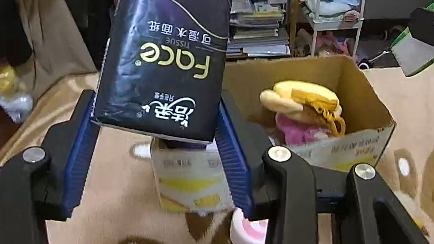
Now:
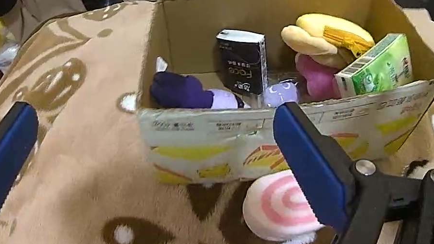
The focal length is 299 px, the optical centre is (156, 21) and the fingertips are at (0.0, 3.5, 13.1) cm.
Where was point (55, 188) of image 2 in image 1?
[77, 214]
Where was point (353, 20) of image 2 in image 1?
[321, 83]
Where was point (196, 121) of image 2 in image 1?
[193, 159]
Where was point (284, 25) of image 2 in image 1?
[262, 89]
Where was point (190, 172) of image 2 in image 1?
[188, 202]
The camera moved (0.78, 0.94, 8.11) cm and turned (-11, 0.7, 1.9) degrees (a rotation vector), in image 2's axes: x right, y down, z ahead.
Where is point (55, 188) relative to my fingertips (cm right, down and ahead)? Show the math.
In image 1: (77, 214)
Lens distortion: too large to triangulate
Depth ≈ 24.7 cm
Right of the camera ≈ -9.8 cm
Down from the camera ≈ 16.4 cm
From the fingertips = (right, down, depth) - fingertips = (-9.8, 16.4, 24.7) - (0.0, 3.5, 13.1) = (-9.8, 12.9, 11.6) cm
Between the fingers? no
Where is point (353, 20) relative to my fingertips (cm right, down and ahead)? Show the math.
In image 1: (321, 83)
Lens distortion: too large to triangulate
Depth ≈ 27.8 cm
Right of the camera ≈ 21.8 cm
Down from the camera ≈ 0.0 cm
From the fingertips = (right, down, depth) - fingertips = (21.8, 0.0, 27.8) - (0.0, 3.5, 13.1) = (21.8, -3.5, 14.7) cm
Between the fingers? no
